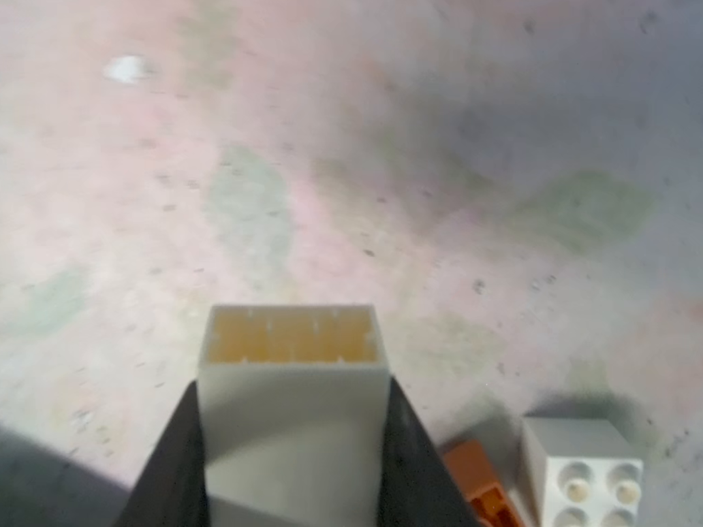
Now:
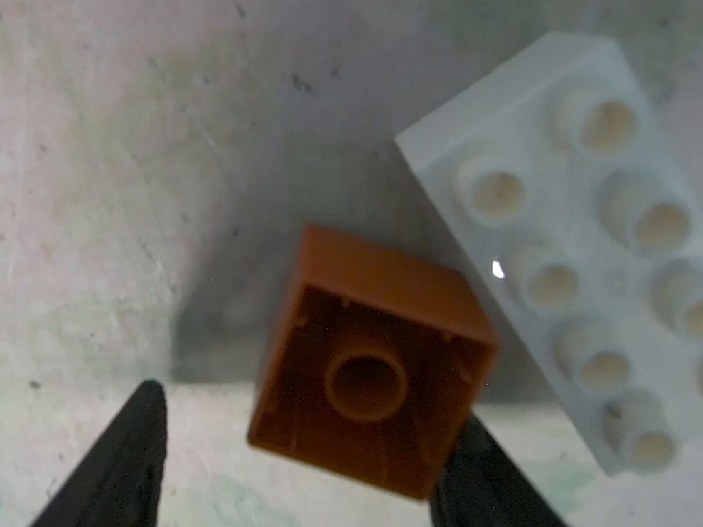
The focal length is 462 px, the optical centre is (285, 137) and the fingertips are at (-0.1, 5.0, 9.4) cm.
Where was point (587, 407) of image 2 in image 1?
out of view
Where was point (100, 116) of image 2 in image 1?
[407, 318]
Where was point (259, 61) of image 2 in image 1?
[490, 347]
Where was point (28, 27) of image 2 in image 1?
[407, 262]
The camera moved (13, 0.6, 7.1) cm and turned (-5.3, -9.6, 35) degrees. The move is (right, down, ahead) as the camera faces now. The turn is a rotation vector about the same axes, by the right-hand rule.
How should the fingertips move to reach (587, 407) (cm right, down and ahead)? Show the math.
Same point in image 1: out of view, so can't triangulate
Estimated depth: about 7.4 cm
Right of the camera: about 4.9 cm
Down from the camera: about 4.0 cm
From the fingertips = (right, down, depth) - fingertips = (4.9, 4.0, 7.4) - (-0.1, 5.0, 9.4) = (5.0, -1.0, -2.0) cm
Between the fingers? maybe
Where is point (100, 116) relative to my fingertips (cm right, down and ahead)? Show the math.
Same point in image 1: (407, 318)
Lens distortion: small
Corrected for the turn = (407, 318) rotated by (5.3, 9.6, -35) degrees = (562, 154)
Disparity in x = 562 - 100 = 462 px
Pixels from centre = 562 - 285 = 277 px
Depth = (focal length * move right - pixels from centre * move ahead) / disparity = (462 * 13 - 277 * 7.1) / 462 = (6006 - 1966.7) / 462 = 4039.3 / 462 = 8.7 cm
Right of the camera = (x - centre x) * depth / focal length = (100 - 285) * 8.7 / 462 = -3.5 cm
Down from the camera = (y - centre y) * depth / focal length = (116 - 137) * 8.7 / 462 = -0.4 cm
From the fingertips = (right, down, depth) - fingertips = (-3.5, -0.4, 8.7) - (-0.1, 5.0, 9.4) = (-3.4, -5.4, -0.7) cm
Between the fingers? no
